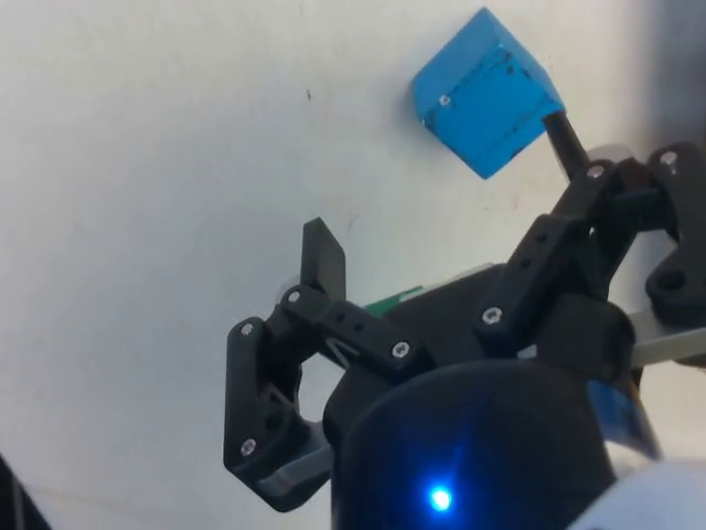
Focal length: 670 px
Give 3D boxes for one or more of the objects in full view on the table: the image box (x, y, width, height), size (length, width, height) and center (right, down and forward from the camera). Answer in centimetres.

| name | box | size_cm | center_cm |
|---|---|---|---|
| blue cube | [413, 9, 151, 170] | [5.2, 4.8, 5.4] | [6.4, -8.6, 33.0] |

